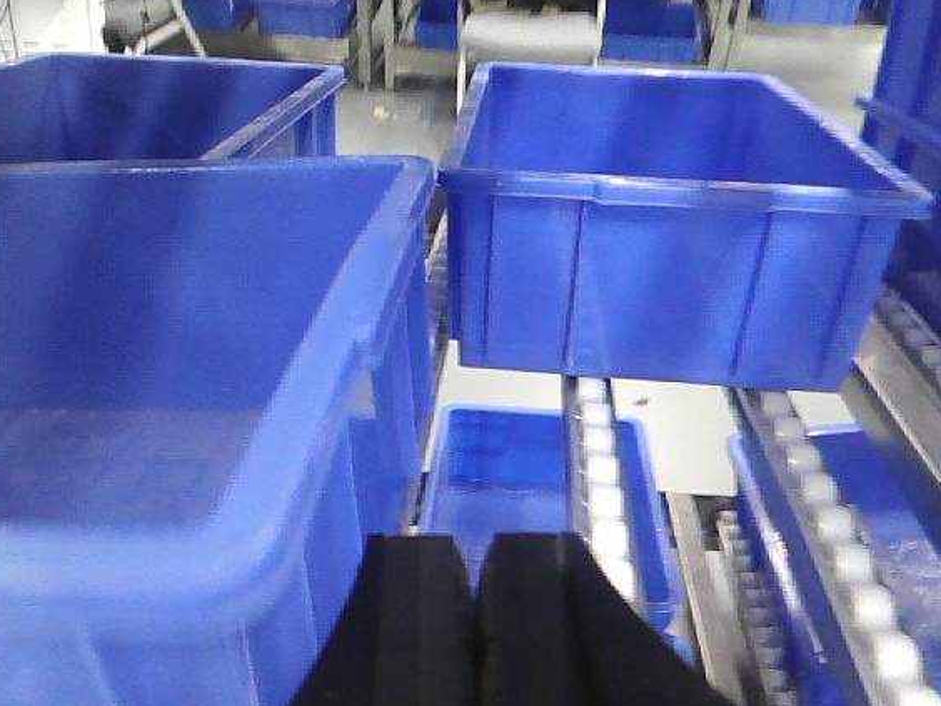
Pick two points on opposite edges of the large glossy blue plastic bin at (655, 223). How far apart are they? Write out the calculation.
Physical span ≈ 31.4 cm
Edge pixels: (450, 210), (893, 240)
Span in the image = √((893 − 450)² + (240 − 210)²) = 444 px
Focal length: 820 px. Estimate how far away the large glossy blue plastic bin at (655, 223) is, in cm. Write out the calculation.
Distance from the camera = focal length × physical span / span in the image = 820 × 31.4 / 444 = 58.0 cm
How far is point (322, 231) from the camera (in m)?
0.492
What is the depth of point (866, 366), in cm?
68.0
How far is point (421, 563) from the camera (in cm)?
11.0
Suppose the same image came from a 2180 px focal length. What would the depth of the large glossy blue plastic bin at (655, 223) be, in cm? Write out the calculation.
Distance from the camera = focal length × physical span / span in the image = 2180 × 31.4 / 444 = 154.2 cm
